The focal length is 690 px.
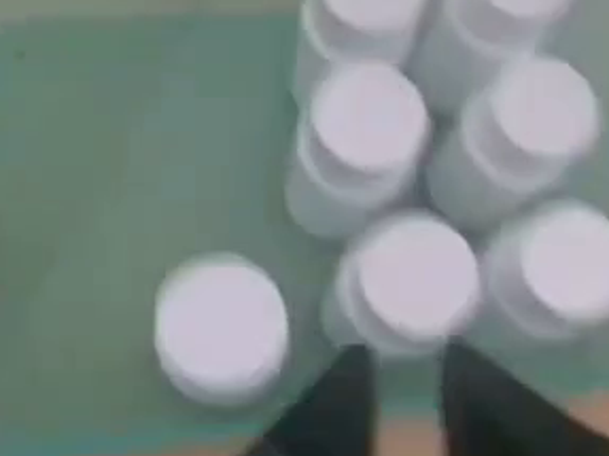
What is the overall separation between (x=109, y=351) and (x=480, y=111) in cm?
15.5

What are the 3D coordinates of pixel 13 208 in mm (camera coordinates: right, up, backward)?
(-108, 7, -264)

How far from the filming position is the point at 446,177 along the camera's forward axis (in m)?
0.263

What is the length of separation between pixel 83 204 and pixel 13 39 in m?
0.075

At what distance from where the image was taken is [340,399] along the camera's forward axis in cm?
8.7

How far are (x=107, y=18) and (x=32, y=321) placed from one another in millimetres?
126

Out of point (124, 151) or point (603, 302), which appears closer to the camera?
point (603, 302)

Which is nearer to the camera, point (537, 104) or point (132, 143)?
point (537, 104)

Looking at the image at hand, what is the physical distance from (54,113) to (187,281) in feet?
0.399

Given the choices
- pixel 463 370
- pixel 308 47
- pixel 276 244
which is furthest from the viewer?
pixel 276 244

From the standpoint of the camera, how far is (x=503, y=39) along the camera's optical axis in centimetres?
24.0

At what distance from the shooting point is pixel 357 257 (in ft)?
0.663

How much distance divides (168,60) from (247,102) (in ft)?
0.119

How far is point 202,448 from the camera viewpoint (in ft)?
0.806

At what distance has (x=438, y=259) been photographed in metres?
0.201

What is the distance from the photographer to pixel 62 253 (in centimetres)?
26.0

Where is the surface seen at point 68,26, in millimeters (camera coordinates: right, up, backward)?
(-94, 80, -288)

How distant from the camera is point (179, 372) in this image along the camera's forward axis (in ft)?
0.620

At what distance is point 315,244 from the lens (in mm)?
272

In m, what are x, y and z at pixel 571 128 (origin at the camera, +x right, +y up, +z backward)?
(0.084, 0.031, -0.218)

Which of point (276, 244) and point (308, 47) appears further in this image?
point (276, 244)

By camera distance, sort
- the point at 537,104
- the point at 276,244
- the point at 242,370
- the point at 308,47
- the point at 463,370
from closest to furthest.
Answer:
1. the point at 463,370
2. the point at 242,370
3. the point at 537,104
4. the point at 308,47
5. the point at 276,244

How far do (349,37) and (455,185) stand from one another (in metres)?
0.069
